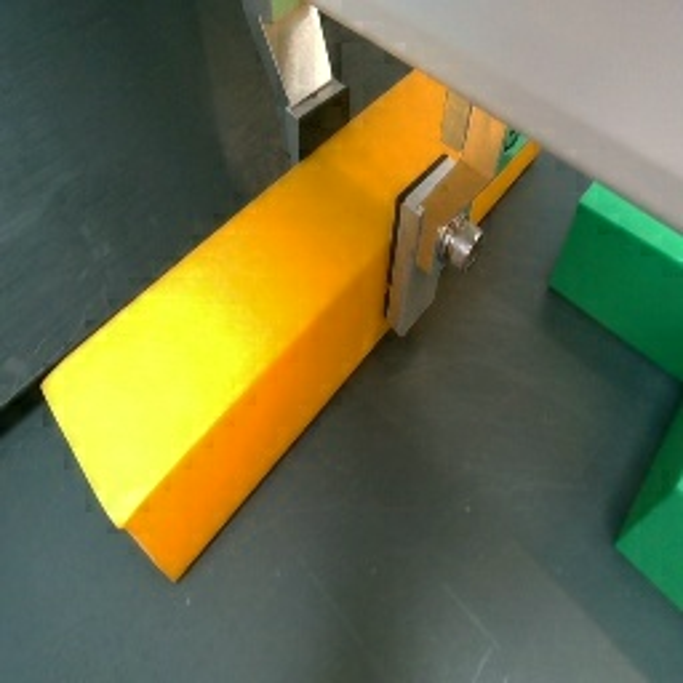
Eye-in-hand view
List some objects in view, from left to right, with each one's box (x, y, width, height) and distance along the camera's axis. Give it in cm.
green block: [550, 184, 133, 195], 13.4 cm
green block: [616, 408, 67, 200], 10.1 cm

